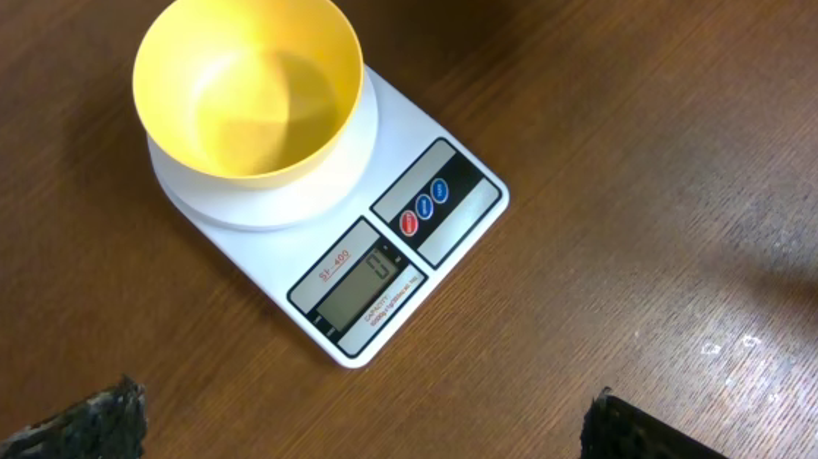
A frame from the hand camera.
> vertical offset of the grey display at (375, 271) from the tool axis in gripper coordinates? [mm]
66 down
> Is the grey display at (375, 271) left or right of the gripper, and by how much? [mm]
3 right
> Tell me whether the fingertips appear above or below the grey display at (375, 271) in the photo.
below
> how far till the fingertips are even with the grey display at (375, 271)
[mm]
182
